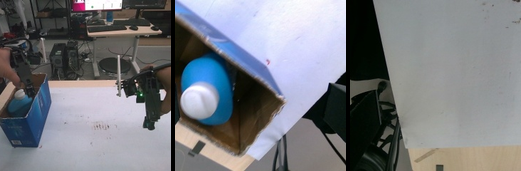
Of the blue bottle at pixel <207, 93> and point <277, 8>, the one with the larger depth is point <277, 8>.
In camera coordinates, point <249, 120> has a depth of 23.5 centimetres.
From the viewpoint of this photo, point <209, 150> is 39.2 centimetres away.
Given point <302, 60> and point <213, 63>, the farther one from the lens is point <302, 60>.
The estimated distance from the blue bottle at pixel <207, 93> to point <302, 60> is 24.9 centimetres.
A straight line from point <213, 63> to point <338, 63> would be 28.1 centimetres long.
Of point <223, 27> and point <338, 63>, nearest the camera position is point <223, 27>.
